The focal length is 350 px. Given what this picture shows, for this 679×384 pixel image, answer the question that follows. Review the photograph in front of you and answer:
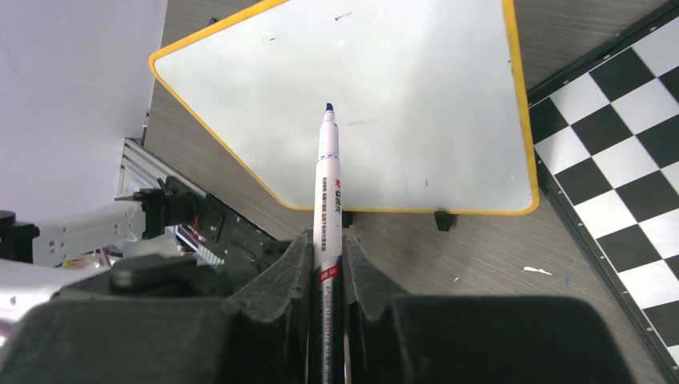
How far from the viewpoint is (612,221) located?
32.1 centimetres

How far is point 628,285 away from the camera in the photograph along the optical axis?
31.8 centimetres

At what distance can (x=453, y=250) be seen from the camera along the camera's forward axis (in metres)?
0.426

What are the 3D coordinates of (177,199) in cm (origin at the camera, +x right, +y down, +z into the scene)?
(-30.6, 0.6, 66.9)

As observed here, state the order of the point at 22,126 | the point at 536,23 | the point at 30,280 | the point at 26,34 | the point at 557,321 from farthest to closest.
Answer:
the point at 22,126, the point at 26,34, the point at 536,23, the point at 30,280, the point at 557,321

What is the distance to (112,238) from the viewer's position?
507 millimetres

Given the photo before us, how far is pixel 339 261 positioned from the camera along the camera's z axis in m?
0.117

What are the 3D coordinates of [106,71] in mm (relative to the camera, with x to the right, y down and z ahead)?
(-506, -277, 759)

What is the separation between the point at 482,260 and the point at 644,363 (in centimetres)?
16.9

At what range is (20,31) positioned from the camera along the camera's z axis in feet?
2.050

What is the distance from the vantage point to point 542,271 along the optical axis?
0.374 m

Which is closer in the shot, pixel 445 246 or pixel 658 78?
pixel 658 78

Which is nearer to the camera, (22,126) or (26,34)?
(26,34)

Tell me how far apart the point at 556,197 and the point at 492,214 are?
0.207 feet

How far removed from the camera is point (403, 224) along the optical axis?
461 millimetres

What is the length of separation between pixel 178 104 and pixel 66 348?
791 mm

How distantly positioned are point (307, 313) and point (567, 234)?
0.362 metres

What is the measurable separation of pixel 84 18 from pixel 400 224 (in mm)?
746

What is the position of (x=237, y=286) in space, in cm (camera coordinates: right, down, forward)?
(-8.0, 7.4, 28.4)

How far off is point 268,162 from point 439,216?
8.73 inches

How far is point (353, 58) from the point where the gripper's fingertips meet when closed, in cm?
17.6

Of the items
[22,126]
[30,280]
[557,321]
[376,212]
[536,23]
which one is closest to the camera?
[557,321]

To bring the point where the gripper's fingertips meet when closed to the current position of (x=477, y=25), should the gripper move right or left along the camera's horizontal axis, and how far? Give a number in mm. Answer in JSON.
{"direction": "right", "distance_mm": 92}

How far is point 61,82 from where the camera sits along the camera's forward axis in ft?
2.312

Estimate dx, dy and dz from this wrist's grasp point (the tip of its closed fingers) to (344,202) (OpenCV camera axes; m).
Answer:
(0.016, -0.009, 0.325)

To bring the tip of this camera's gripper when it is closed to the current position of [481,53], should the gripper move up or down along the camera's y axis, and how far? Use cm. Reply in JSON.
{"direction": "up", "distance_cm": 11.4}
